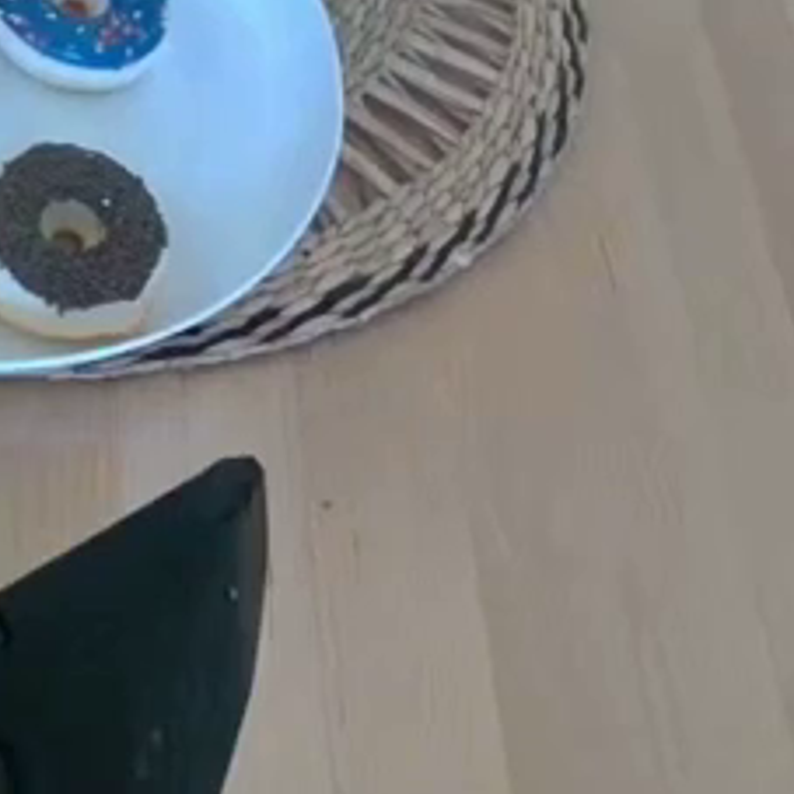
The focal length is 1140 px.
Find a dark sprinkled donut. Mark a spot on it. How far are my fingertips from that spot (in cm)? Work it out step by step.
Where the fingertips would meet: at (569, 536), depth ~ 10.9 cm
Dark sprinkled donut: at (78, 274), depth ~ 27.2 cm
Ahead = object depth - fingertip depth = 27.2 - 10.9 = 16.3 cm
Right of the fingertips ~ -10.2 cm
Down from the fingertips ~ -3.5 cm
Distance = sqrt(ahead**2 + right**2 + down**2) = sqrt(16.3**2 + (-10.2)**2 + (-3.5)**2) = 19.5 cm
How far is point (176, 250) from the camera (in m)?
0.299
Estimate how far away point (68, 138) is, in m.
0.308
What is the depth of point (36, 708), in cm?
6.2
